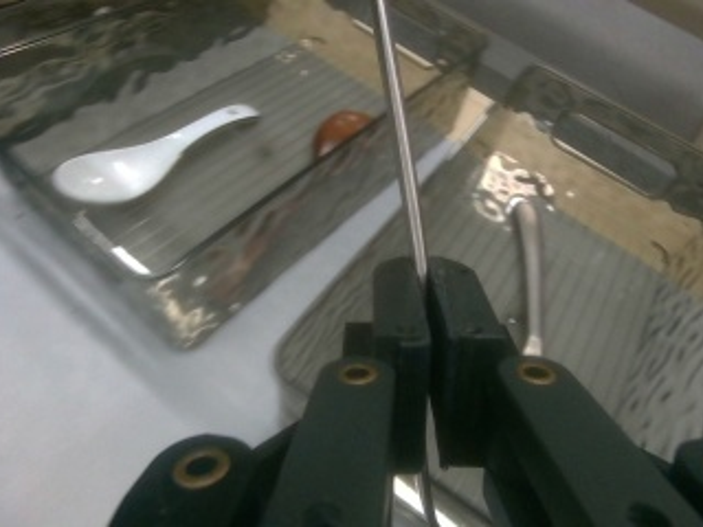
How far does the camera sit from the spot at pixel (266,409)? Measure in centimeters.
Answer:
23.6 cm
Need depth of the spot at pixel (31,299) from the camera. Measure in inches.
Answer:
9.9 in
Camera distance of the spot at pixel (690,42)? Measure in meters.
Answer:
1.877 m
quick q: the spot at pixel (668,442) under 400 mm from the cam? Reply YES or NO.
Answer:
YES
